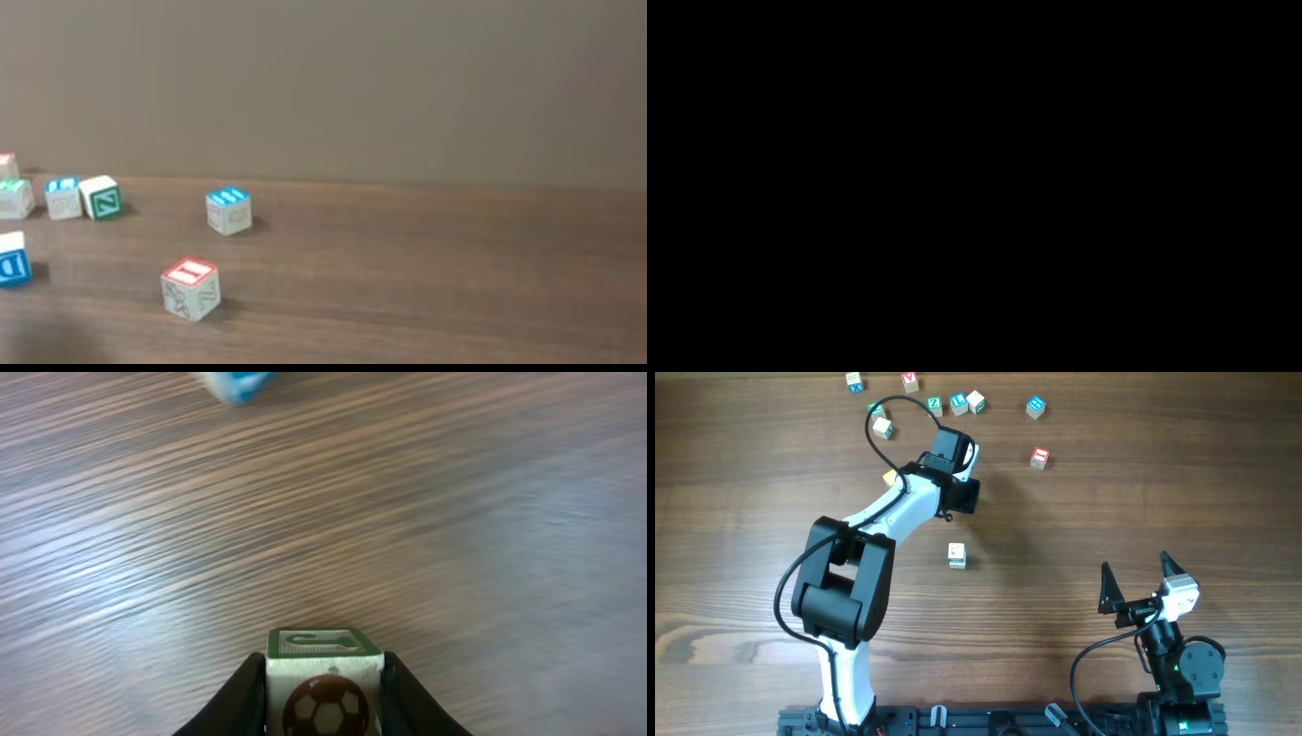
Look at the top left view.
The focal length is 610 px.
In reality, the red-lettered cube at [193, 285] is 41 millimetres wide.
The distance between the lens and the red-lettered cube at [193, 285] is 414 millimetres.
